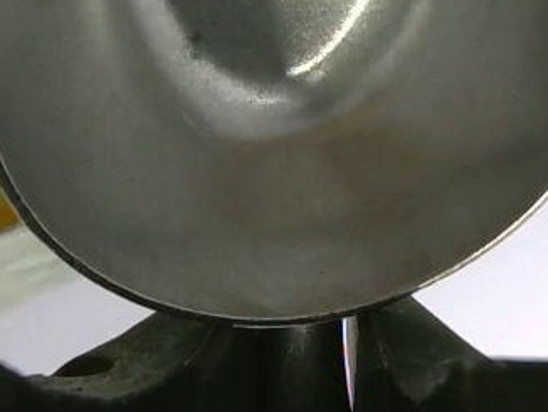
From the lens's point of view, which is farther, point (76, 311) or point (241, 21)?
point (76, 311)

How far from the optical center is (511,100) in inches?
4.34

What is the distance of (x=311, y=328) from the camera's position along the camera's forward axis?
0.313ft

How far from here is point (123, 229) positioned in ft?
0.316

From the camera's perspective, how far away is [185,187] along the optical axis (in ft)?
0.352

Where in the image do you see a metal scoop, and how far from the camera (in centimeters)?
[303, 17], 11.9 centimeters

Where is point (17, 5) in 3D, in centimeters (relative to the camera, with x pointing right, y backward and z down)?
(-3.1, -8.1, -2.4)

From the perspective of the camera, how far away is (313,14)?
4.69 inches

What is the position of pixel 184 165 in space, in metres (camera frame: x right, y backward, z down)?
(-0.014, -0.109, -0.007)

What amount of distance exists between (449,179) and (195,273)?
45 mm

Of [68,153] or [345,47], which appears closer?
[68,153]

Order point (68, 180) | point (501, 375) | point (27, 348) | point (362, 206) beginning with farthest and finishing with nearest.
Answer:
point (27, 348) → point (362, 206) → point (68, 180) → point (501, 375)

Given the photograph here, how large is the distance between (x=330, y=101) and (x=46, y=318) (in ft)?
1.173

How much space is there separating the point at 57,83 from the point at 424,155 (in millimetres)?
61

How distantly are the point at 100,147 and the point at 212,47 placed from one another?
30mm

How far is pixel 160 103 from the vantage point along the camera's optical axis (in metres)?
0.109

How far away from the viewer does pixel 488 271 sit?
410 mm

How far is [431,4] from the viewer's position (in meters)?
0.118
